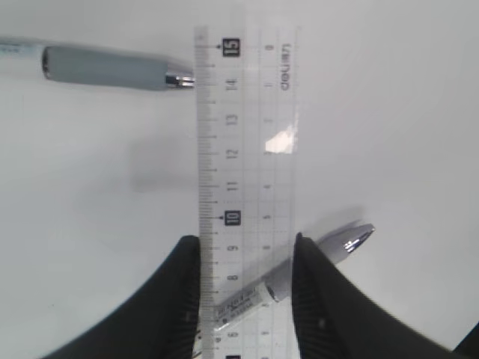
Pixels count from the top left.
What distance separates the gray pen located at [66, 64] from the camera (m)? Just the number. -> 0.127
